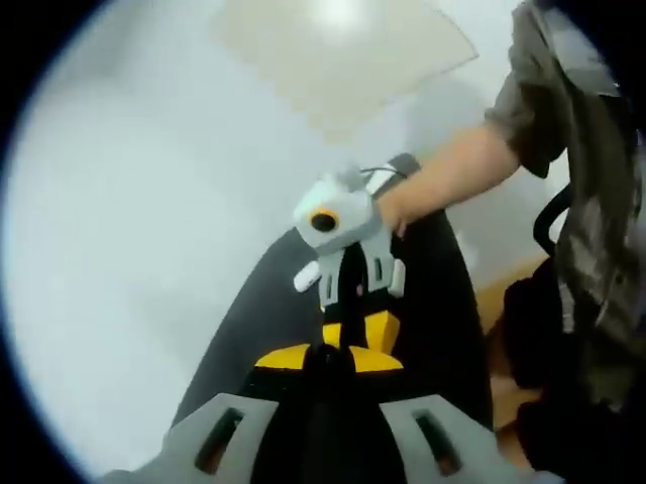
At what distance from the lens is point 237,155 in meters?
0.687

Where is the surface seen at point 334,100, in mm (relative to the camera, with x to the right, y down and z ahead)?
(16, -433, 521)

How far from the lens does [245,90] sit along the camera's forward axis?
524 mm

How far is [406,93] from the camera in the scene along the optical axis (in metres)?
0.464

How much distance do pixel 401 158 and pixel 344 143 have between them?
18.4 centimetres

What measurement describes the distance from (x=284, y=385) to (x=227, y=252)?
2.541ft

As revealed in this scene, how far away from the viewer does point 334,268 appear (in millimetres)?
221

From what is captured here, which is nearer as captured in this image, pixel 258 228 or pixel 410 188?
pixel 410 188

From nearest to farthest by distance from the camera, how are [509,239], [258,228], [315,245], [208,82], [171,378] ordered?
[315,245] < [171,378] < [208,82] < [509,239] < [258,228]

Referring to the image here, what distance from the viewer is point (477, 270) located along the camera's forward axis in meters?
0.724

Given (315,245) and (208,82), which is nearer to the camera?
(315,245)

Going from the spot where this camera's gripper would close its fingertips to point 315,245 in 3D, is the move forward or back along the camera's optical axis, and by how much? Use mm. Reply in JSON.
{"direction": "forward", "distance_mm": 99}

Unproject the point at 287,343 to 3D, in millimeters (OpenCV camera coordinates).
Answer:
(-60, 137, 279)

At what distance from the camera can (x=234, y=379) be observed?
0.294 m

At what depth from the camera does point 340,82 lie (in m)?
0.481

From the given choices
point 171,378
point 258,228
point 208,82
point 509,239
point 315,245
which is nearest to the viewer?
point 315,245

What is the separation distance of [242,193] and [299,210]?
692 mm

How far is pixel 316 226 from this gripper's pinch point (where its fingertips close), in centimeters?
10.4

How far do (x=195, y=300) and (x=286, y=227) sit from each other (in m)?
0.458

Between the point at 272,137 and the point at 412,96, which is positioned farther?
the point at 272,137

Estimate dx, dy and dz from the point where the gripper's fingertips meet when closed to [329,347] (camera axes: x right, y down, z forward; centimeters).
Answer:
(0.3, 3.3, 4.2)

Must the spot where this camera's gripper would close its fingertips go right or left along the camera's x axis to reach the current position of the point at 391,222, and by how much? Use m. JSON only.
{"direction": "right", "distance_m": 0.075}

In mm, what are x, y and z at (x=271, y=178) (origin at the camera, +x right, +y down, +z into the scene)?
(-211, -248, 729)

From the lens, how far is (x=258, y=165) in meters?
0.702

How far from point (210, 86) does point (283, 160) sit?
0.425 m

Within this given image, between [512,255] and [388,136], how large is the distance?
69.1 centimetres

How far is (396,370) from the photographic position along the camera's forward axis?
0.078 m
